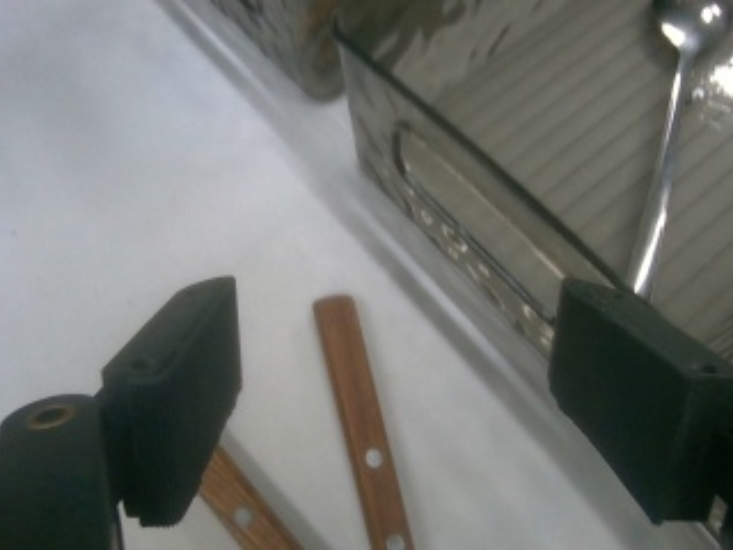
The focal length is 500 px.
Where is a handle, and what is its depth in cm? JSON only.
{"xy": [337, 326], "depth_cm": 18.8}
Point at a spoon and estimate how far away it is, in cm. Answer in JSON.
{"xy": [692, 35], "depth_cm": 22.9}
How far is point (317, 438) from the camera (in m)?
0.185
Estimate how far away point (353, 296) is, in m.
0.203
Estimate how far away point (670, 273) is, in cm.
19.2
